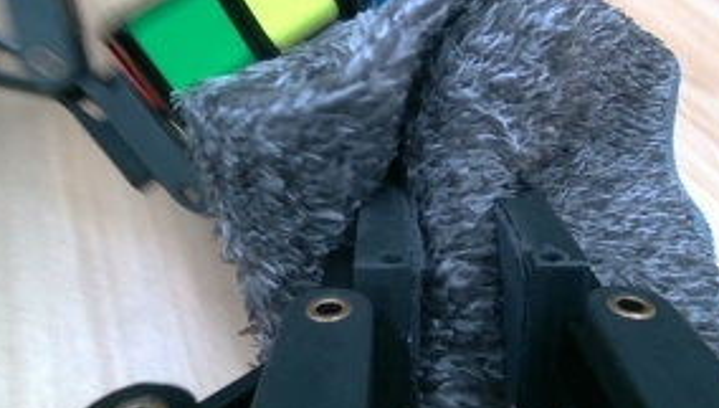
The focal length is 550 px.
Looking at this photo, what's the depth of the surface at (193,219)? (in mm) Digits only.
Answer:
216
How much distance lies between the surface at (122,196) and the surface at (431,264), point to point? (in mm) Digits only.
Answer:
172
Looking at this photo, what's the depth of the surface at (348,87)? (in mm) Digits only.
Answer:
85
